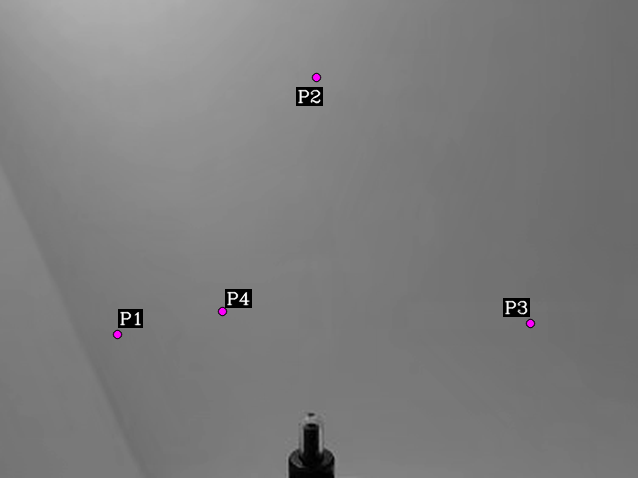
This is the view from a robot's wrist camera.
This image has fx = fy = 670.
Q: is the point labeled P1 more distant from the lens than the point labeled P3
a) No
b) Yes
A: b)
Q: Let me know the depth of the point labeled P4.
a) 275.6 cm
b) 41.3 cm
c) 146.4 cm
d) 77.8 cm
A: d)
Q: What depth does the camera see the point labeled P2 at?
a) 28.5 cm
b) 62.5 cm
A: b)
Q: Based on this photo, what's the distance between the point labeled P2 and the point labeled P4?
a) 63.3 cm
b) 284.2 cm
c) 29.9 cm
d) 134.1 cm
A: c)
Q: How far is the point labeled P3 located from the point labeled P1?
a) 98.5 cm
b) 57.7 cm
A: b)
